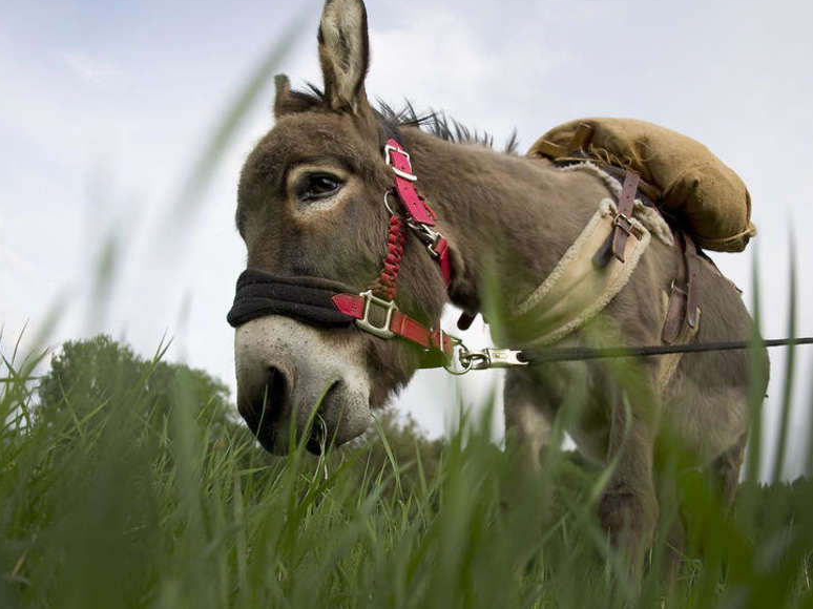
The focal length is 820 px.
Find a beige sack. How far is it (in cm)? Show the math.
Position in the image: (666, 172)
Opposite edges: (569, 122), (754, 226)
Apparent size = √((754 − 569)² + (226 − 122)²) = 212 px
Physical size ≈ 39.7 cm
Depth = focal length × physical size / apparent size = 820 × 39.7 / 212 = 153.6 cm
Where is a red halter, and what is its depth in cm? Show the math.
Position in the image: (383, 291)
Opposite edges: (397, 141), (397, 334)
Apparent size = 334 − 141 = 193 px
Physical size ≈ 26.8 cm
Depth = focal length × physical size / apparent size = 820 × 26.8 / 193 = 113.9 cm
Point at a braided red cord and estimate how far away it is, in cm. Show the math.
Position in the image: (391, 259)
Opposite edges: (384, 298), (399, 217)
Apparent size = √((399 − 384)² + (298 − 217)²) = 82 px
Physical size ≈ 11.5 cm
Depth = focal length × physical size / apparent size = 820 × 11.5 / 82 = 115.0 cm
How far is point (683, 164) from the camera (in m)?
1.51
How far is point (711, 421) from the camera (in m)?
1.44
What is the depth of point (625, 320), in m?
1.25
